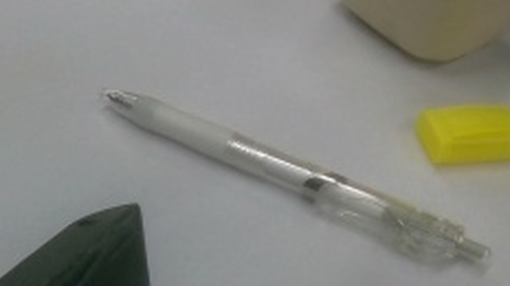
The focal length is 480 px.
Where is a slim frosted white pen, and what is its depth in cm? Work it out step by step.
Pixel: (423, 234)
Endpoints: (106, 102), (483, 261)
Apparent span = √((483 − 106)² + (261 − 102)²) = 409 px
Physical span ≈ 14.6 cm
Distance = focal length × physical span / apparent span = 480 × 14.6 / 409 = 17.1 cm
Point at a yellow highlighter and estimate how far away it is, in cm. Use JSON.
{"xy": [473, 133], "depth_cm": 18.6}
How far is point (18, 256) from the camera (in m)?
0.13
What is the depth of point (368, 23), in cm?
24.2
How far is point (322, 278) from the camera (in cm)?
14.7
